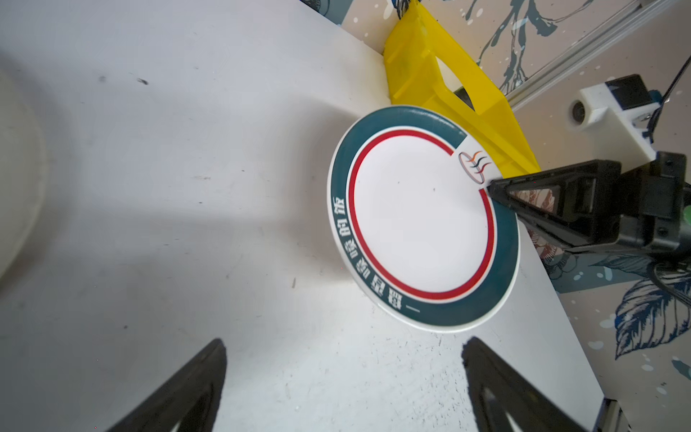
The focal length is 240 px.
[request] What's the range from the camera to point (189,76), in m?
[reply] 0.220
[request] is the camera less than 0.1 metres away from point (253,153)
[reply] No
